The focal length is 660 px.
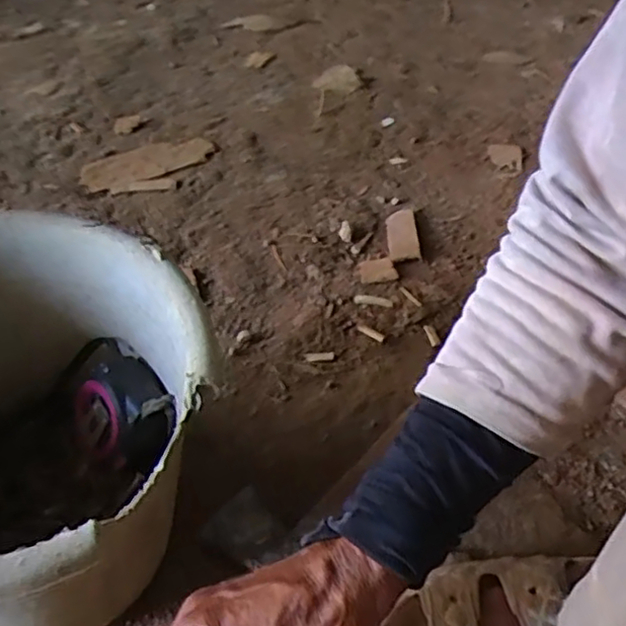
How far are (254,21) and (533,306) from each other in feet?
3.31

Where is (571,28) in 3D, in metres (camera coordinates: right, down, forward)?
(0.455, -0.499, 1.164)

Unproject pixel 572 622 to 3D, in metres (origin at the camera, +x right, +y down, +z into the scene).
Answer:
(0.110, 0.131, 0.280)

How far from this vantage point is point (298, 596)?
0.952 ft

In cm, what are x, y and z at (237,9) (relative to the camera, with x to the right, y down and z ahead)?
(-13.9, -55.8, 121.9)

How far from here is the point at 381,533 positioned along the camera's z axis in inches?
11.84

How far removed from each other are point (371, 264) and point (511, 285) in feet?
1.31

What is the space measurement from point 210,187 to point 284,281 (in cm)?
19.5

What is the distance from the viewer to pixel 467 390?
1.083 feet

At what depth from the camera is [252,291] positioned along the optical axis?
2.309 ft

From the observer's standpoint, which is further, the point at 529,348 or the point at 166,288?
the point at 166,288

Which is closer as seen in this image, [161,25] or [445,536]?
[445,536]

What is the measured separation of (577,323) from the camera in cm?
32.9

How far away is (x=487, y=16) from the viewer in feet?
3.90

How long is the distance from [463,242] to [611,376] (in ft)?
1.48

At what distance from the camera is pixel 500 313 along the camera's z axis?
0.34m

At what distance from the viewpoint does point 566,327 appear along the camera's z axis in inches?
12.96

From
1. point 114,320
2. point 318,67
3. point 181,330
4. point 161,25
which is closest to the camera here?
point 181,330

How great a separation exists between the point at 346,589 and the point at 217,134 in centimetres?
73.9

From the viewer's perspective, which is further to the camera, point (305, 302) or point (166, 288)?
point (305, 302)

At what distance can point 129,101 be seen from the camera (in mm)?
956

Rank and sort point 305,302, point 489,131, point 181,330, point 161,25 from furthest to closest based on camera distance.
point 161,25 > point 489,131 > point 305,302 > point 181,330
